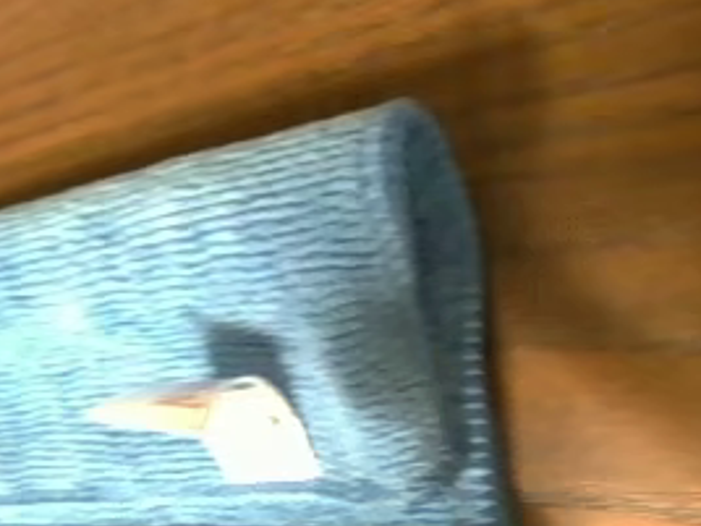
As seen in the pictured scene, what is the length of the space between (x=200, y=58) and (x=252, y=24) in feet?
0.047

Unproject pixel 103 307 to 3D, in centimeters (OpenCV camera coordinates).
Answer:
(-4.4, 0.8, 15.7)

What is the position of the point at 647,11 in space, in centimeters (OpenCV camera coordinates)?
(4.2, -3.5, 11.9)

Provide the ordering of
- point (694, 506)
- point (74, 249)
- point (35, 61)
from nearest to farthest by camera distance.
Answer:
1. point (694, 506)
2. point (74, 249)
3. point (35, 61)

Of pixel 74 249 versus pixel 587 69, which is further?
pixel 74 249

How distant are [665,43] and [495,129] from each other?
28 mm

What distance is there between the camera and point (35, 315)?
6.60 inches

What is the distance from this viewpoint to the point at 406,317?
12.6 centimetres

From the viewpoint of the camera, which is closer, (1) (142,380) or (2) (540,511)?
(2) (540,511)

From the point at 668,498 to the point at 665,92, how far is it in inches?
2.27

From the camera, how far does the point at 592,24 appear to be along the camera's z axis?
124 mm

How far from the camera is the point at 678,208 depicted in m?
0.116

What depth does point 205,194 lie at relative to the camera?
0.140 meters

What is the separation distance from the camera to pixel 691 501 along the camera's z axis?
114 millimetres

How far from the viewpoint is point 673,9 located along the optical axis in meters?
0.117

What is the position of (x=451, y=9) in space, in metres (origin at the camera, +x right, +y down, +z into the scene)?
(0.016, -0.040, 0.138)

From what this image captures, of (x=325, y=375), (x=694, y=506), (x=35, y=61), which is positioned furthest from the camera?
(x=35, y=61)

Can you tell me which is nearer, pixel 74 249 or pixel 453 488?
pixel 453 488

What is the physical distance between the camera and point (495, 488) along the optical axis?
12.9cm

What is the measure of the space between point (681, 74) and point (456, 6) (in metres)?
0.039

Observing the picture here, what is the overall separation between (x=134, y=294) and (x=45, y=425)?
0.046 m

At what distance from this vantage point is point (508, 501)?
0.131 meters

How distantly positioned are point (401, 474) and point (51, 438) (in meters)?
0.084
